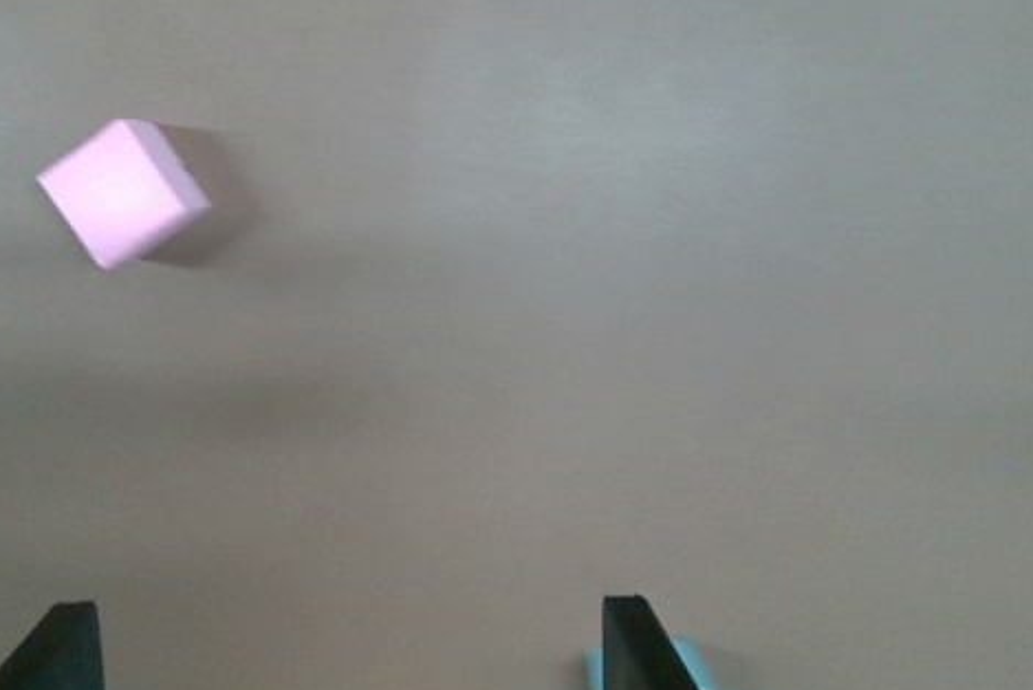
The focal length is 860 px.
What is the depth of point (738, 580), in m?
0.55
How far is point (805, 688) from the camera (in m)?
0.56
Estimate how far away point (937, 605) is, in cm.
54.9
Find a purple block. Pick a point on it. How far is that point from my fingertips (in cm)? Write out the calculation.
Where the fingertips would meet: pixel (354, 609), depth ≈ 16.4 cm
Purple block: pixel (124, 190), depth ≈ 47.3 cm
Forward = object depth - fingertip depth = 47.3 - 16.4 = 30.9 cm
Right of the fingertips ≈ -14.8 cm
Down from the fingertips ≈ -12.0 cm
Straight-line distance = √(forward² + right² + down²) = √(30.9² + (-14.8)² + (-12.0)²) = 36.3 cm
